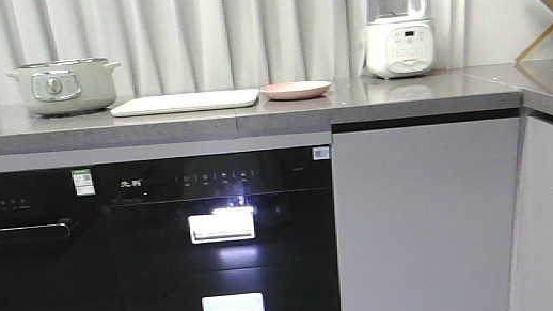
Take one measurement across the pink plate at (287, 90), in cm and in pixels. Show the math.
Real size ≈ 17.3 cm
Opposite edges: (264, 93), (328, 87)
Size in pixels = √((328 − 264)² + (93 − 87)²) = 64 px
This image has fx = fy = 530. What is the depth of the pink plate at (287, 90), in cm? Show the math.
Distance from the camera = focal length × real size ÷ size in pixels = 530 × 17.3 ÷ 64 = 143.3 cm
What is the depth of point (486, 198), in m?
1.372
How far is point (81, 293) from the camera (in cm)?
142.6
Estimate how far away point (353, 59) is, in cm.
185.4
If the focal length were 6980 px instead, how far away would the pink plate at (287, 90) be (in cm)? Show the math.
Distance from the camera = focal length × real size ÷ size in pixels = 6980 × 17.3 ÷ 64 = 1886.8 cm
